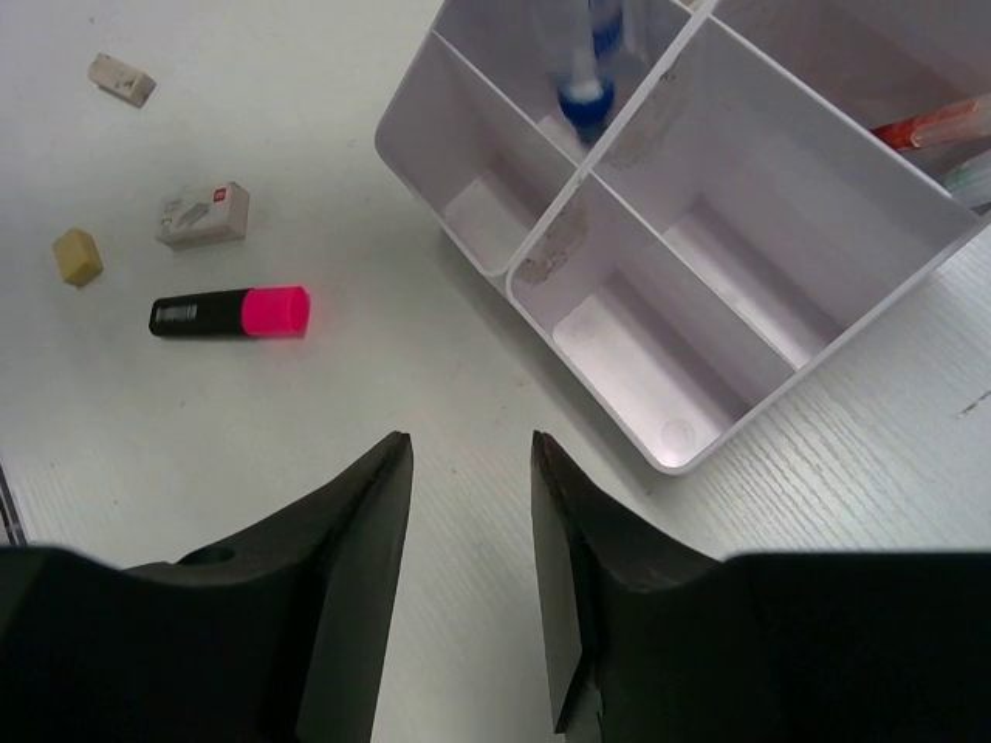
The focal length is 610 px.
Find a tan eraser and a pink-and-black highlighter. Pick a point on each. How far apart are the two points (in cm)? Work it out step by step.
Tan eraser: pixel (76, 257), depth ≈ 39.0 cm
Pink-and-black highlighter: pixel (229, 311), depth ≈ 33.6 cm
Offset in the image plane ≈ 13.1 cm
Depth offset = 39.0 − 33.6 = 5.4 cm
Straight-line distance = √(offset in the image plane² + depth offset²) = √(13.1² + 5.4²) = 14.2 cm
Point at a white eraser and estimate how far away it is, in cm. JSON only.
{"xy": [203, 214], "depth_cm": 35.8}
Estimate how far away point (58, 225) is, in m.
0.42
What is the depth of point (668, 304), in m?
0.25
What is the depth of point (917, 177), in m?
0.15
